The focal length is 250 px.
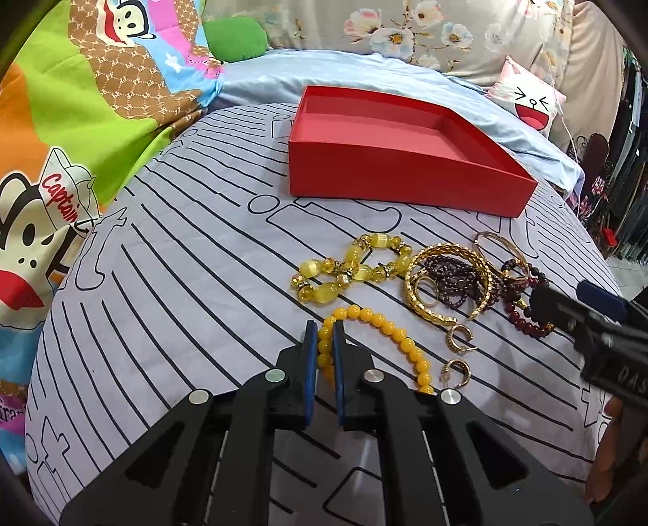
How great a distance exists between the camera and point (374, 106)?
33.0 cm

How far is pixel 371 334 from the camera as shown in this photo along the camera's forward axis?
13.0 centimetres

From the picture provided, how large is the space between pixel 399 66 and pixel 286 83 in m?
0.787

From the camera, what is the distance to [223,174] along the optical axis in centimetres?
21.7

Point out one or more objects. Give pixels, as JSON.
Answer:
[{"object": "round-beaded opaque yellow bracelet", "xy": [377, 320]}]

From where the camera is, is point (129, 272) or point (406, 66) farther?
point (406, 66)

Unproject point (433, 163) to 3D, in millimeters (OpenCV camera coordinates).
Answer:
(84, -76, 167)

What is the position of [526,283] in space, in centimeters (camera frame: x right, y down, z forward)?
(16.2, 1.7, 15.1)

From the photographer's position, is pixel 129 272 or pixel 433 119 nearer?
pixel 129 272

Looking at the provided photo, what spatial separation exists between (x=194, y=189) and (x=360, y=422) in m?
0.221

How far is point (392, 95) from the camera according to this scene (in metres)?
0.314

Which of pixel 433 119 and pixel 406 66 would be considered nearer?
pixel 433 119

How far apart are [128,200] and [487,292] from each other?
0.313 m

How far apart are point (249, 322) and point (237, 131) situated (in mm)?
276

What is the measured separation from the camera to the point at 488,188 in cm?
18.1

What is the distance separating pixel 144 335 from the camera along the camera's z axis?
114 mm

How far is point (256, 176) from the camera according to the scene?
0.715ft

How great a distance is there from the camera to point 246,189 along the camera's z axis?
0.202m
